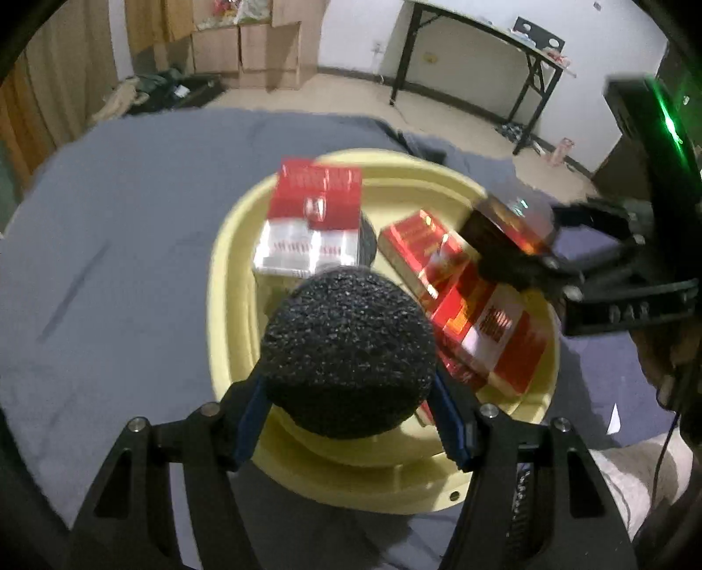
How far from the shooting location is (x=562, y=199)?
1.16 m

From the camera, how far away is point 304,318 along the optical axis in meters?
0.09

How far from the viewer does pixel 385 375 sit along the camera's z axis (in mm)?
86

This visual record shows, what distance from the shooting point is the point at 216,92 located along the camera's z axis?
3.825 feet

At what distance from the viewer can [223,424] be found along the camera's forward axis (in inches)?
2.66

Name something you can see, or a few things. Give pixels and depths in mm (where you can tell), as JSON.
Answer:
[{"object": "black grainy disc", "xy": [349, 351], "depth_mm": 87}, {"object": "yellow basin", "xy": [228, 281], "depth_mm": 162}, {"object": "black folding table", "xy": [403, 58]}, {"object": "long red carton", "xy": [465, 303], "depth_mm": 176}]

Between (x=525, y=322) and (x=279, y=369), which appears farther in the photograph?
(x=525, y=322)

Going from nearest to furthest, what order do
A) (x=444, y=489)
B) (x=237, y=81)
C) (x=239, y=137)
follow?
1. (x=444, y=489)
2. (x=239, y=137)
3. (x=237, y=81)

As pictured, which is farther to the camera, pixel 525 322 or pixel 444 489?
pixel 525 322

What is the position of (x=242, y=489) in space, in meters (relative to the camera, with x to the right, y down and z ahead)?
(-0.073, 0.133, 0.140)

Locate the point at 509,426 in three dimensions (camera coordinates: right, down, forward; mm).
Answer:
(47, 39, 63)

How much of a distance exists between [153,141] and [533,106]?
2144 millimetres

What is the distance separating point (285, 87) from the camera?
1.26 m

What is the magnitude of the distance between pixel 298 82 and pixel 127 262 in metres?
1.62

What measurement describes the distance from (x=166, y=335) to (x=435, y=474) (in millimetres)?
209

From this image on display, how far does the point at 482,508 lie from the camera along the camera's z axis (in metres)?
0.04

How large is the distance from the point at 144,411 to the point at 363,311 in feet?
0.60

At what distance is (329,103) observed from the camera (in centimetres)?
120.1
